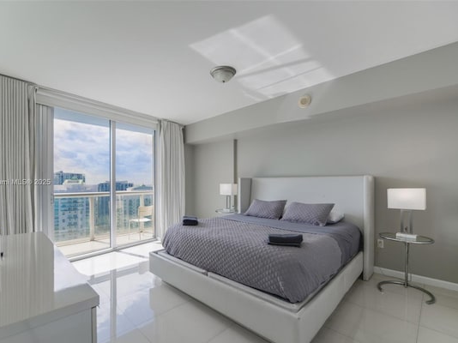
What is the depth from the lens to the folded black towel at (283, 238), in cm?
203.7
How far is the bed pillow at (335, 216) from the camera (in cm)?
315.6
